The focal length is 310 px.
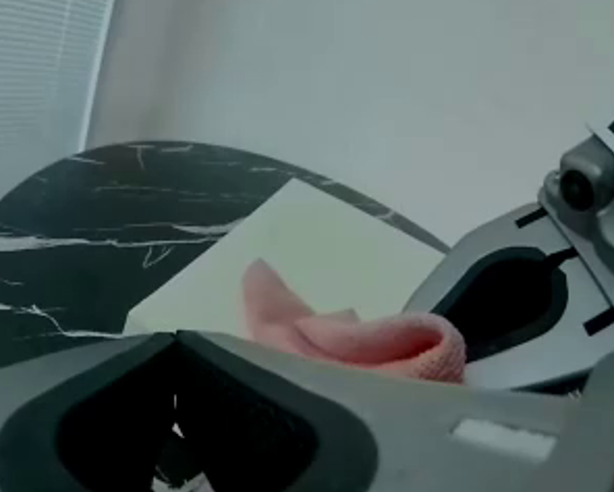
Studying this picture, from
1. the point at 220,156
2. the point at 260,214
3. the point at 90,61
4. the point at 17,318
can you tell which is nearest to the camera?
the point at 17,318

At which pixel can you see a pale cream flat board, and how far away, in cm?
(314, 243), 28.9 cm

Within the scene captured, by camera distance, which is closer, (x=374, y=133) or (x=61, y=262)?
(x=61, y=262)

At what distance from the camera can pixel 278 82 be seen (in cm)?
93.5

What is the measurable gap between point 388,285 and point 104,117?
1.126 m

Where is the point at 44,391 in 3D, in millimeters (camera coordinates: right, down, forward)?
(-51, 35, 50)

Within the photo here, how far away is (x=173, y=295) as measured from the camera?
0.157 metres

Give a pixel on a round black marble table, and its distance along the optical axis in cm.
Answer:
(65,229), 21.5 cm

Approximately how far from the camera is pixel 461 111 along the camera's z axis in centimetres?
83.6

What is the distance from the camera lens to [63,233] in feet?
0.688

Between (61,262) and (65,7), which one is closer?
(61,262)

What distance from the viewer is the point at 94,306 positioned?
0.182 metres

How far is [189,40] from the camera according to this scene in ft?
3.114

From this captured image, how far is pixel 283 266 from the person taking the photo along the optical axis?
236 mm

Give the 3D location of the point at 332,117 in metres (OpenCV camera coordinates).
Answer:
(0.095, -0.380, 0.933)

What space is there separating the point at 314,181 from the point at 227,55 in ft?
2.148

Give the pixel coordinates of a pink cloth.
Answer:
(357,337)

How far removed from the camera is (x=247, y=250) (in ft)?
0.753

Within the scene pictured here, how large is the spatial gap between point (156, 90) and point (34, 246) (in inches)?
45.17

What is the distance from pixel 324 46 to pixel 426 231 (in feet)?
1.985
